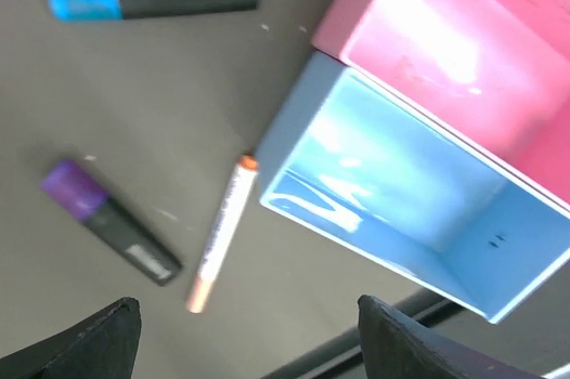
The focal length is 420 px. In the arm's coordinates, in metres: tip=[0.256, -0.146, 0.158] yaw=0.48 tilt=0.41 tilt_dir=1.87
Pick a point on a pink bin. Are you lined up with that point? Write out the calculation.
Pink bin: pixel (488, 60)
Going straight down, the gripper lands at: (232, 183)
Error right in the image ≈ 0.155 m
Error up in the image ≈ 0.072 m
Image right, in the arm's axes = (cos(yaw), sin(yaw)) = (cos(0.48), sin(0.48)) = (0.887, 0.462)
Image up, in the arm's axes = (-sin(yaw), cos(yaw)) = (-0.462, 0.887)
Move = error right × image right + error up × image up = 0.155 × (0.887, 0.462) + 0.072 × (-0.462, 0.887) = (0.104, 0.135) m
Target = tip + move = (0.256, -0.146) + (0.104, 0.135) = (0.360, -0.011) m
Distance to move = √(0.104² + 0.135²) = 0.170 m
Lined up (within 0.02 m)? 0.170 ≥ 0.02, so no
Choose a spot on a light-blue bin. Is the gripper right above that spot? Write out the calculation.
Light-blue bin: pixel (360, 168)
Going straight down, the gripper lands at: (232, 183)
Error right in the image ≈ 0.084 m
Error up in the image ≈ 0.007 m
Image right, in the arm's axes = (cos(yaw), sin(yaw)) = (cos(0.48), sin(0.48)) = (0.887, 0.462)
Image up, in the arm's axes = (-sin(yaw), cos(yaw)) = (-0.462, 0.887)
Move = error right × image right + error up × image up = 0.084 × (0.887, 0.462) + 0.007 × (-0.462, 0.887) = (0.071, 0.045) m
Target = tip + move = (0.256, -0.146) + (0.071, 0.045) = (0.327, -0.101) m
Distance to move = √(0.071² + 0.045²) = 0.084 m
Lined up (within 0.02 m)? 0.084 ≥ 0.02, so no
